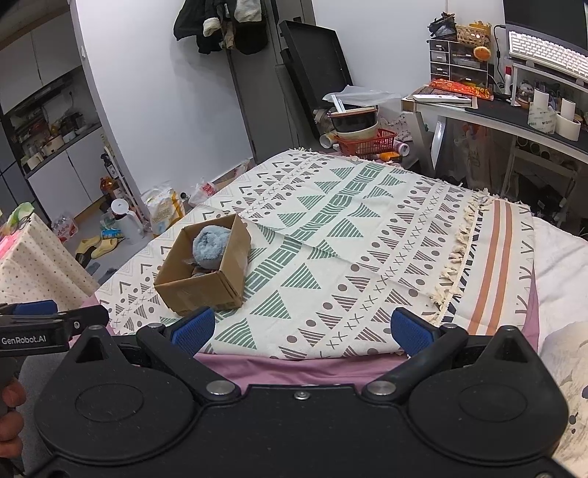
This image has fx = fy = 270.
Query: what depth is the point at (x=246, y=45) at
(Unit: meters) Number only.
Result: 1.280
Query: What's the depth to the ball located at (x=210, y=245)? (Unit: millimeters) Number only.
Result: 527
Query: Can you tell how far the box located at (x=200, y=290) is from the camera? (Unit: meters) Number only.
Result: 0.467
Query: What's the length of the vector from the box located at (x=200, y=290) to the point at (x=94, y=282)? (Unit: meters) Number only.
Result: 0.821
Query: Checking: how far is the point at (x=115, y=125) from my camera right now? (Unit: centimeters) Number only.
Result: 119.2
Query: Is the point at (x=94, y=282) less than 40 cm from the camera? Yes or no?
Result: No.
